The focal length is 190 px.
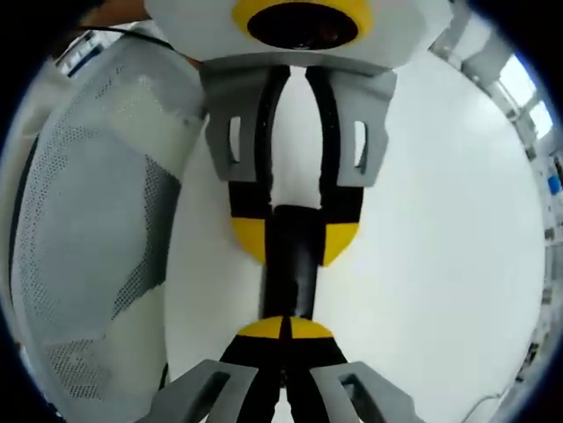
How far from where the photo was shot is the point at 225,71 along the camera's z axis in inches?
2.33

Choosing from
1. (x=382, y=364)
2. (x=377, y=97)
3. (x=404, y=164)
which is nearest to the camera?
(x=377, y=97)

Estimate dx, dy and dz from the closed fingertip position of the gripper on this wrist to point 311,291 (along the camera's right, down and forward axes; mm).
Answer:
(10, -7, 1)

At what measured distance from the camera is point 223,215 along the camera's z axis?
150 millimetres

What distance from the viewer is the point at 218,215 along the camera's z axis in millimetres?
150

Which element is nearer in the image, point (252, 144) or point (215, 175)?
point (252, 144)

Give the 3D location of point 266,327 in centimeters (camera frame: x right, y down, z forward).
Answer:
(-0.8, 5.3, 8.6)

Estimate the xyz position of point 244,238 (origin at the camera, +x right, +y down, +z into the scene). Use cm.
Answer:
(-2.4, 0.8, 11.7)

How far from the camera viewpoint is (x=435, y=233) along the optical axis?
0.467 ft

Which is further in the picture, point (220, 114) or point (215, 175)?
point (215, 175)

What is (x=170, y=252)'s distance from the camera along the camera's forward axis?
5.73 inches

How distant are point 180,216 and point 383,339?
0.712 feet

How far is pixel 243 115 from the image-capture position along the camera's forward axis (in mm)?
74

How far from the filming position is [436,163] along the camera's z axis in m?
0.157

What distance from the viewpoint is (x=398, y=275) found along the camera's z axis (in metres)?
0.138

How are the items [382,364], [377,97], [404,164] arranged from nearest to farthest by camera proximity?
[377,97], [382,364], [404,164]

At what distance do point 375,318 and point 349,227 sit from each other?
0.092m

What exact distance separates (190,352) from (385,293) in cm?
18.5

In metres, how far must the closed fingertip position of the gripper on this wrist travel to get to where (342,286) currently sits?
0.038

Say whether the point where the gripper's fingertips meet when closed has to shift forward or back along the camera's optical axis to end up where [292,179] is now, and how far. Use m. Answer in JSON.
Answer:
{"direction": "forward", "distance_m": 0.028}

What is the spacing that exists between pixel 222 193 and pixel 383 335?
19.2cm

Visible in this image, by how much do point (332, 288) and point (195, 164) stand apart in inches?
6.60

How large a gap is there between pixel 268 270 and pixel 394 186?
13.8 centimetres

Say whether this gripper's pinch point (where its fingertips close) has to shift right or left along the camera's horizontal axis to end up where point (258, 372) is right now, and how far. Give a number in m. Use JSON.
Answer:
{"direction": "left", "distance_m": 0.020}

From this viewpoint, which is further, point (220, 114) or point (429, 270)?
point (429, 270)

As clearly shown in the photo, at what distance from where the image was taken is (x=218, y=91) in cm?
6.6

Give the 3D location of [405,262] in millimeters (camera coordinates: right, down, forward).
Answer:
(110, 33, 139)
